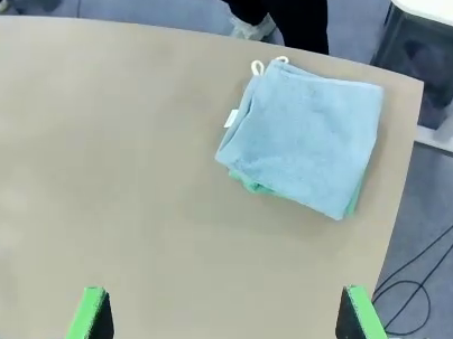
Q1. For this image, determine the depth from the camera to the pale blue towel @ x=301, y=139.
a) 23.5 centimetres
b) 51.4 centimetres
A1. b)

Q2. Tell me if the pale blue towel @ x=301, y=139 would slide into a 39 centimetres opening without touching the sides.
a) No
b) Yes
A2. b)

